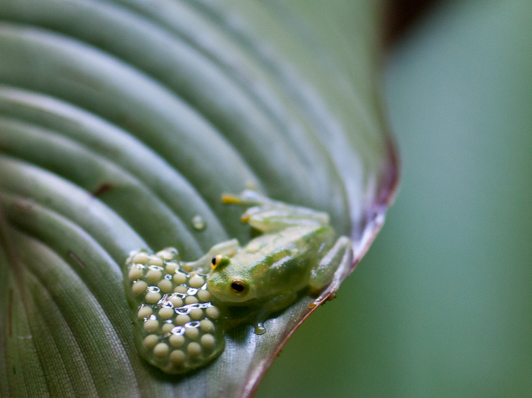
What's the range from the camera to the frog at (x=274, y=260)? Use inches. about 3.5 inches
